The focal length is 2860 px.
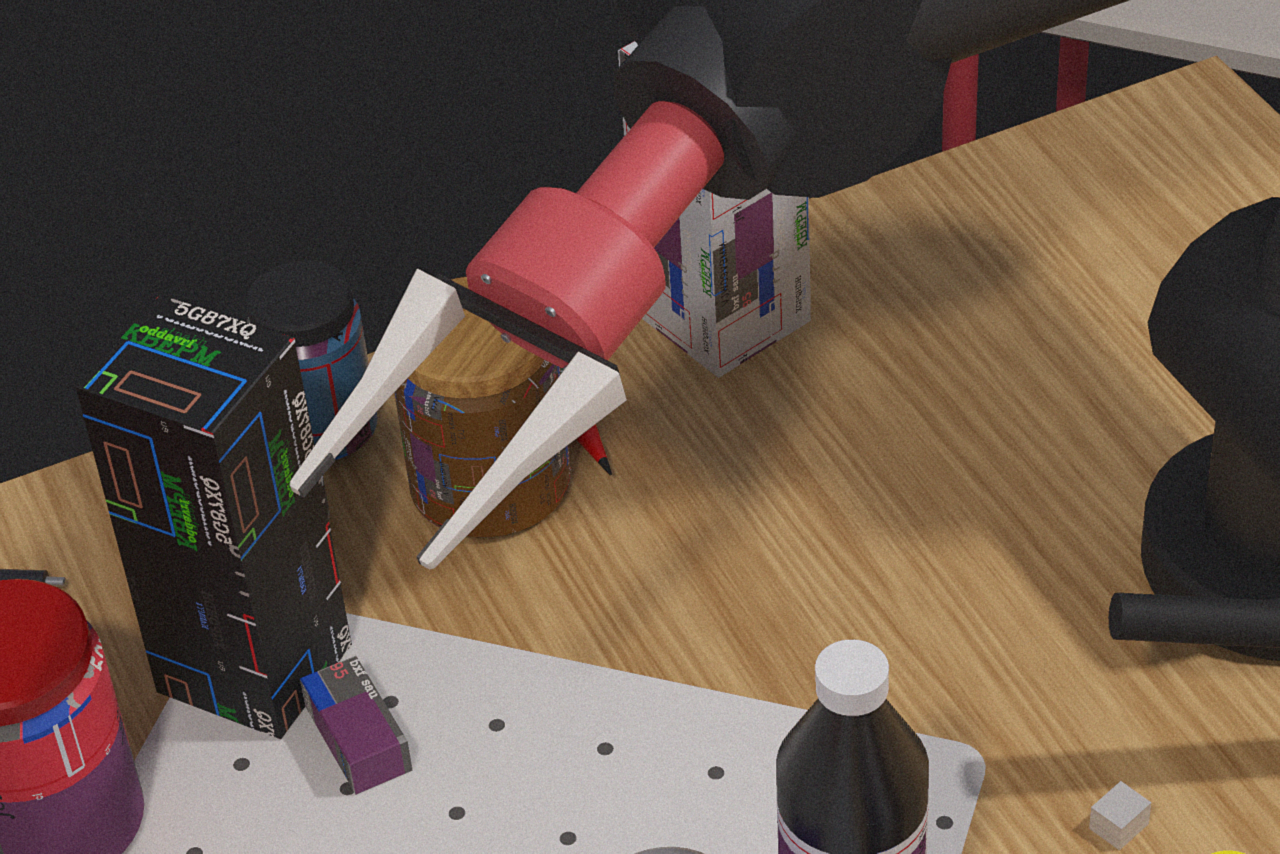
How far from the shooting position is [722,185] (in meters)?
1.269

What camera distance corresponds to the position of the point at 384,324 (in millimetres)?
2729

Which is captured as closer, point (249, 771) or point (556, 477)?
point (249, 771)

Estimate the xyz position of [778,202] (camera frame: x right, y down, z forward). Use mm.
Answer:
(75, -122, 1555)

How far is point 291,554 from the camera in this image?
1.386 m

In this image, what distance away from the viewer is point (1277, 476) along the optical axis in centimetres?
134.4

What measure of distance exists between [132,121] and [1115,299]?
1.580 meters

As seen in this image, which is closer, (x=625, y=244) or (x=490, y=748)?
(x=625, y=244)

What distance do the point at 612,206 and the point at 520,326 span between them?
0.064 meters

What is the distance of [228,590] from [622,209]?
29.8 cm

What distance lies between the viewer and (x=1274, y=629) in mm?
1311

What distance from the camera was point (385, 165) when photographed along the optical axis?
2.901m

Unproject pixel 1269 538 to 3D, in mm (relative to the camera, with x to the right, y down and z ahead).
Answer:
(312, 55, 1417)

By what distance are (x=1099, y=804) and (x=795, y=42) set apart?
0.404 metres

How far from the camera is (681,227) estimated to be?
5.098ft

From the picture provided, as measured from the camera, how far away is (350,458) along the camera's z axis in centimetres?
157.6

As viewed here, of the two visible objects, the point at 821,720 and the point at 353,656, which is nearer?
the point at 821,720

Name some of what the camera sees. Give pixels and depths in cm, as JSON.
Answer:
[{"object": "block", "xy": [1120, 815], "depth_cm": 135.3}, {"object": "box", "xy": [217, 511], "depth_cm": 132.3}]
